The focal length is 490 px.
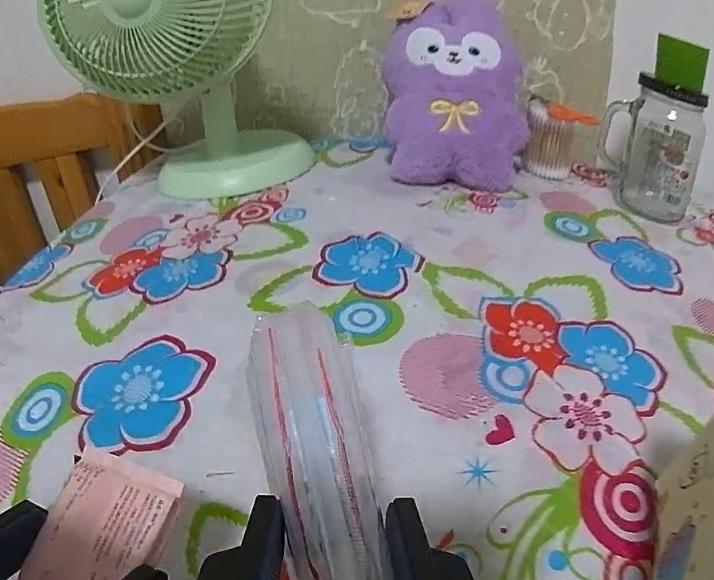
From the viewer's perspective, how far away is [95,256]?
0.386 metres

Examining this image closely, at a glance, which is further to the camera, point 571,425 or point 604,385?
point 604,385

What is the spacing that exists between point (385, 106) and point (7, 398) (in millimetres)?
496

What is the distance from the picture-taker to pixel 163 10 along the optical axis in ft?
1.057

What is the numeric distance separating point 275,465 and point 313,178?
1.297 feet

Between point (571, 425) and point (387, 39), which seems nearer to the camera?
point (571, 425)

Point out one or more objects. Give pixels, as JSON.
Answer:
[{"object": "clear plastic packet", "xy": [318, 450]}]

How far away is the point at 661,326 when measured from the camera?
0.289 meters

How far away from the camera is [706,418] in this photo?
0.222 metres

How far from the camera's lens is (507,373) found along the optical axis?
256mm

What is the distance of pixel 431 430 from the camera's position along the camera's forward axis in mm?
223

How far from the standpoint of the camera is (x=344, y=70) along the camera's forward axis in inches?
21.67

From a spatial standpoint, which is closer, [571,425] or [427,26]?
[571,425]

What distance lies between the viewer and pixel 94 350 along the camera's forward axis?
11.08 inches

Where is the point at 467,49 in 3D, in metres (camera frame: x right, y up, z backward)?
(0.106, 0.239, -0.433)

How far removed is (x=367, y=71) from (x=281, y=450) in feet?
1.696

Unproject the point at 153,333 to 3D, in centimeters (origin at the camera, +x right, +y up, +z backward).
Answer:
(-12.9, -2.4, -29.4)

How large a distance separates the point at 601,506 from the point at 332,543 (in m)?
0.141
